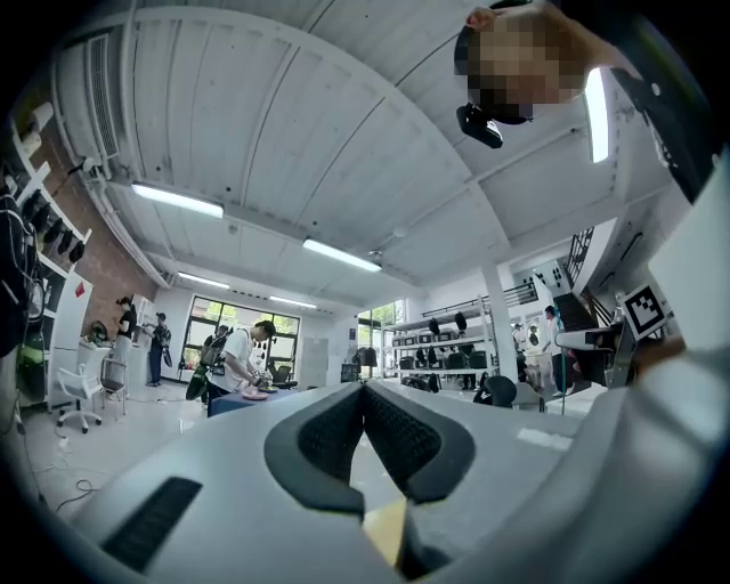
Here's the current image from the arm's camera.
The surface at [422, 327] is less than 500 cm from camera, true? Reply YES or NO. YES.
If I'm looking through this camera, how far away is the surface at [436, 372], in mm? 2407 mm.
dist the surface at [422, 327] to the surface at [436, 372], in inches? 41.4 in.
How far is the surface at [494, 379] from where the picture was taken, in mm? 689 mm.
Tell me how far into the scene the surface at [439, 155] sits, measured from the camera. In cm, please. 131.3 cm.
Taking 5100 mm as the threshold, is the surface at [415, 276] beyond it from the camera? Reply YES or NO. NO.
